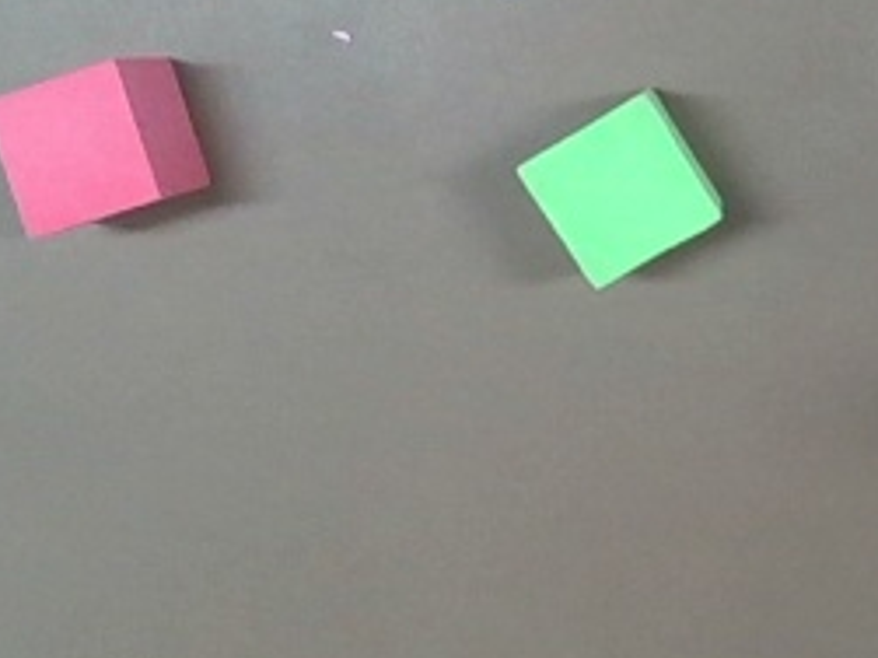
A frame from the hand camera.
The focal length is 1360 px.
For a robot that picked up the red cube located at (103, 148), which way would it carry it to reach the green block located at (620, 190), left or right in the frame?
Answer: Right.
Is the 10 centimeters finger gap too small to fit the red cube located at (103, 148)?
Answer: Nope.
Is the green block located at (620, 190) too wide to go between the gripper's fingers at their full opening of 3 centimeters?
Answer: Yep.
